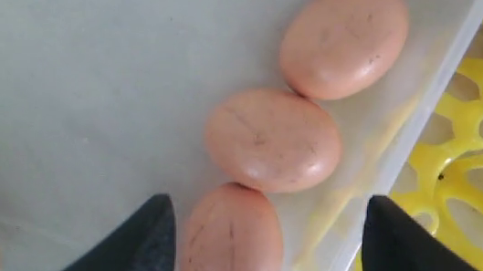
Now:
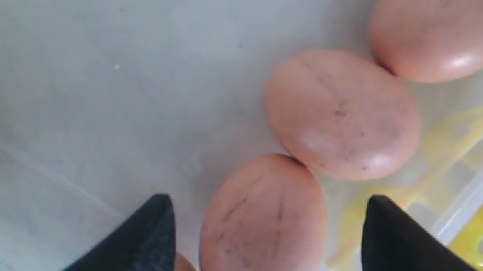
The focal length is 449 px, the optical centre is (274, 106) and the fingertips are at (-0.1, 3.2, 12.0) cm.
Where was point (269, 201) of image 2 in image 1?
[222, 223]
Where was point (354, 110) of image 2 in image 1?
[270, 138]
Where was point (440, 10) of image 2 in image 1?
[321, 44]
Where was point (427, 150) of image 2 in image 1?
[362, 148]
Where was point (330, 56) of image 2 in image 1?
[248, 97]
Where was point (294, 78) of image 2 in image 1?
[220, 122]
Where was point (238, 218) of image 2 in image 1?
[199, 243]
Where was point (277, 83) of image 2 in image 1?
[209, 128]
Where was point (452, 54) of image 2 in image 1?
[342, 74]
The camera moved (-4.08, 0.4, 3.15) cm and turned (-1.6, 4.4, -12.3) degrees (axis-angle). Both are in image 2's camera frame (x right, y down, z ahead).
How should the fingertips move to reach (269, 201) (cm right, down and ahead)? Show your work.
In image 1: (222, 223)
Lens distortion: small
Without the rotation = (222, 223) rotated by (1.6, -4.4, 12.3) degrees = (165, 194)
Disparity in x = 165 - 269 = -104 px
Pixels from centre = 165 - 274 = -109 px
Depth = (focal length * move right - pixels from centre * move ahead) / disparity = (449 * (-4.08) - (-109) * 3.15) / (-104) = (-1831.92 - (-343.35)) / (-104) = -1488.57 / (-104) = 14.3 cm
Right of the camera = (x - centre x) * depth / focal length = (269 - 274) * 14.3 / 449 = -0.2 cm
Down from the camera = (y - centre y) * depth / focal length = (201 - 106) * 14.3 / 449 = 3.0 cm
From the fingertips = (right, down, depth) - fingertips = (-0.2, 3.0, 14.3) - (-0.1, 3.2, 12.0) = (-0.1, -0.2, 2.3) cm
Between the fingers? no
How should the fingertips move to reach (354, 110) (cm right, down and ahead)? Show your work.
In image 1: (270, 138)
Lens distortion: small
Without the rotation = (270, 138) rotated by (1.6, -4.4, 12.3) degrees = (230, 120)
Disparity in x = 230 - 354 = -124 px
Pixels from centre = 230 - 274 = -44 px
Depth = (focal length * move right - pixels from centre * move ahead) / disparity = (449 * (-4.08) - (-44) * 3.15) / (-124) = (-1831.92 - (-138.6)) / (-124) = -1693.32 / (-124) = 13.7 cm
Right of the camera = (x - centre x) * depth / focal length = (354 - 274) * 13.7 / 449 = 2.4 cm
Down from the camera = (y - centre y) * depth / focal length = (110 - 106) * 13.7 / 449 = 0.1 cm
From the fingertips = (right, down, depth) - fingertips = (2.4, 0.1, 13.7) - (-0.1, 3.2, 12.0) = (2.5, -3.1, 1.7) cm
Between the fingers? no
